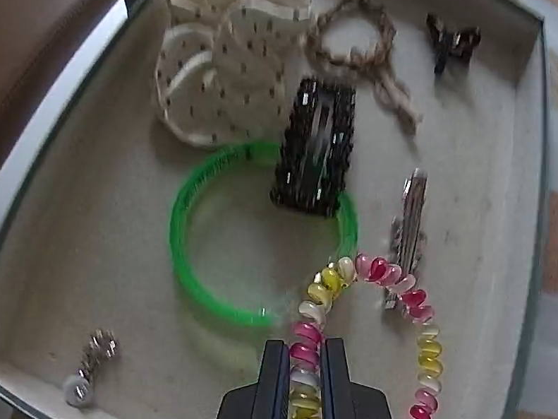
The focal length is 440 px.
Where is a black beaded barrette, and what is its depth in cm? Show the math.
Location: (310, 170)
Edges: (283, 139), (349, 154)
Size in pixels = √((349 - 283)² + (154 - 139)²) = 68 px
Physical size ≈ 2.9 cm
Distance from the camera = focal length · physical size / size in pixels = 440 · 2.9 / 68 = 18.8 cm
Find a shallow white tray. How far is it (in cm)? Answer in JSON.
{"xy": [80, 259], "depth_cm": 16.9}
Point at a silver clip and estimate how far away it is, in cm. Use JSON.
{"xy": [408, 240], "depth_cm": 19.1}
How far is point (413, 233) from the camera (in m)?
0.192
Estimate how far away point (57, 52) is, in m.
0.356
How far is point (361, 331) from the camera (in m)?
0.182
